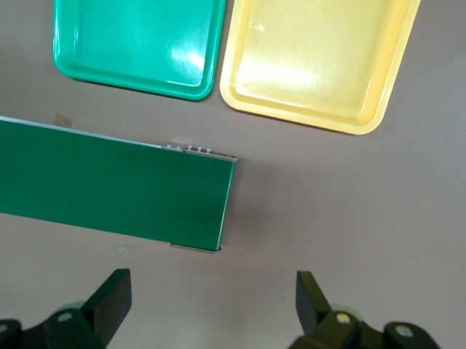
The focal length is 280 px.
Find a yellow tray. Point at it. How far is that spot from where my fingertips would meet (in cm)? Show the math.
Where the fingertips would meet: at (216, 278), depth: about 16.4 cm
Yellow tray: at (313, 58), depth: about 45.0 cm
Forward = object depth - fingertip depth = 45.0 - 16.4 = 28.6 cm
Right of the fingertips: about 13.7 cm
Down from the fingertips: about -24.8 cm
Straight-line distance = sqrt(forward^2 + right^2 + down^2) = sqrt(28.6^2 + 13.7^2 + (-24.8)^2) = 40.3 cm
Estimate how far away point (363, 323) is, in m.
0.103
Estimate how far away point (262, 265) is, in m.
0.539
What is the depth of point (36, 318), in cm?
57.4
